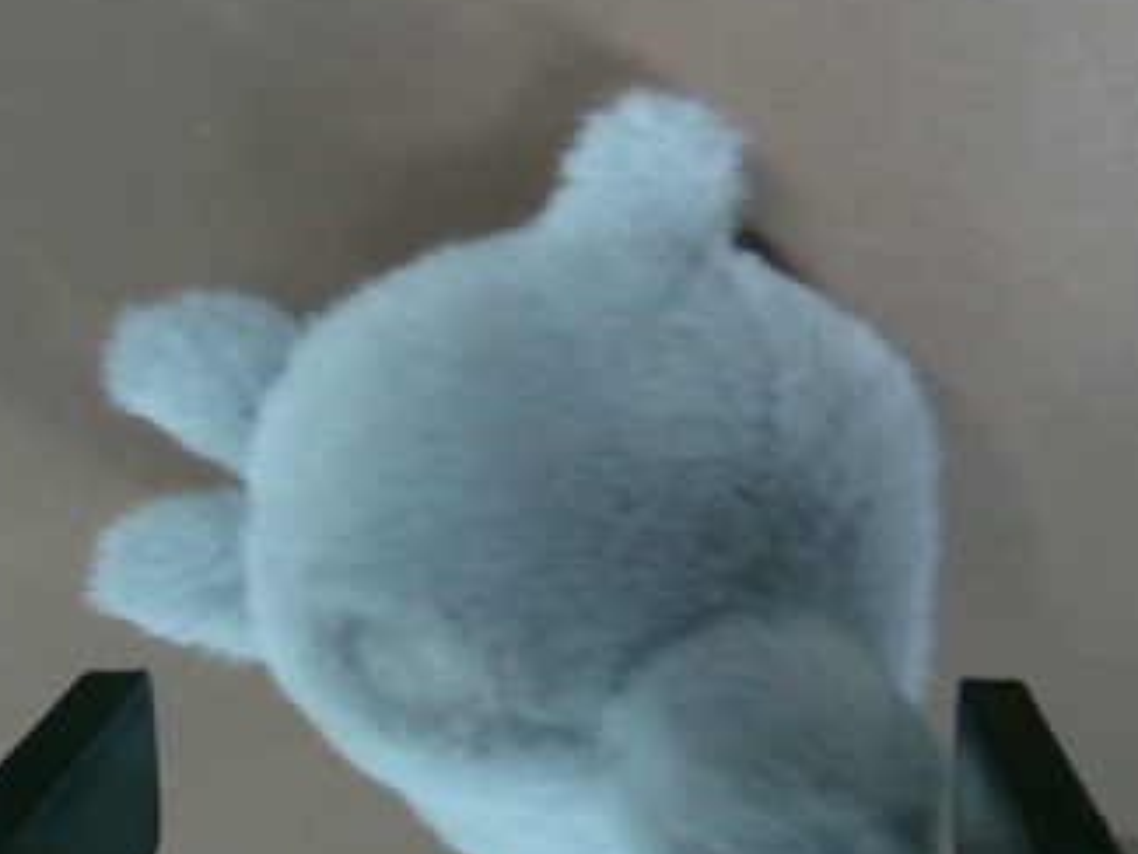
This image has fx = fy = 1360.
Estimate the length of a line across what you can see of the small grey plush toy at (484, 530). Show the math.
Real size: about 11.4 cm
Edge pixels: (106, 530), (936, 530)
Size in the image = 936 - 106 = 830 px
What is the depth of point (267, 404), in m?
0.168
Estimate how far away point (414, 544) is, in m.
0.152
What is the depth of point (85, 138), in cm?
20.0
